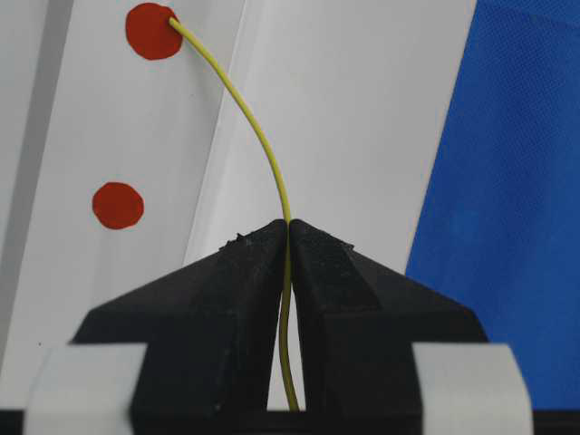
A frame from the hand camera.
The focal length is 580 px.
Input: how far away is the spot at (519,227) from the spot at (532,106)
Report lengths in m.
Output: ~0.049 m
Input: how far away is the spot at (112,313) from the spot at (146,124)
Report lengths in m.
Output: ~0.130 m
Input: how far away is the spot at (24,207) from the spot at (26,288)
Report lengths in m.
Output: ~0.031 m
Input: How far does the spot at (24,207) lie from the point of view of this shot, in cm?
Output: About 21.3 cm.
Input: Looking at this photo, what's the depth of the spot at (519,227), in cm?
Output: That's 23.9 cm.
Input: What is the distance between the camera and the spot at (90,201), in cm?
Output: Somewhere near 19.9 cm.
